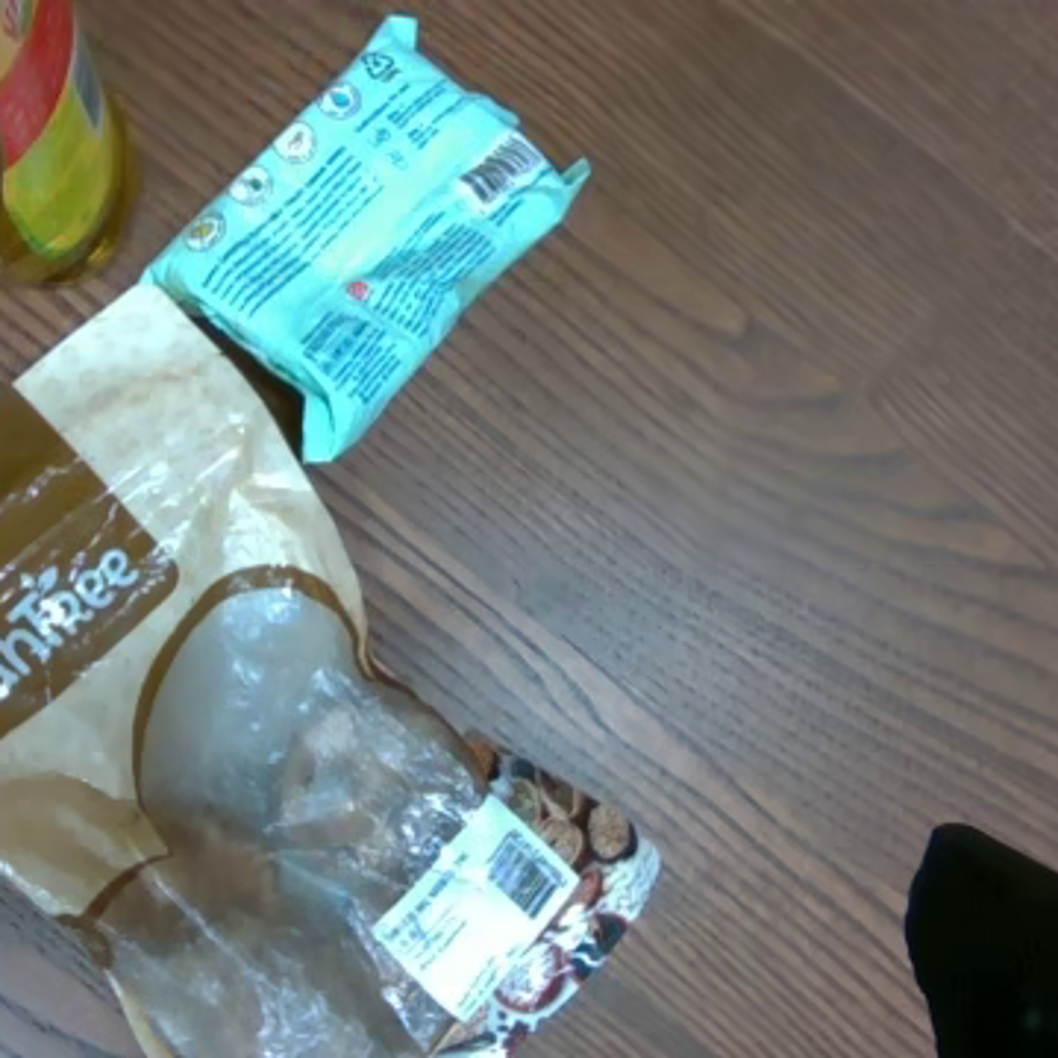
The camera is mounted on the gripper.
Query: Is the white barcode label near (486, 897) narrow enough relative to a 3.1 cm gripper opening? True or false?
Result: false
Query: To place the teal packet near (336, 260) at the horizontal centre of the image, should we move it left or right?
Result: right
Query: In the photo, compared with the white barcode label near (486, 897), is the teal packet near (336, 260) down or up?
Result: up
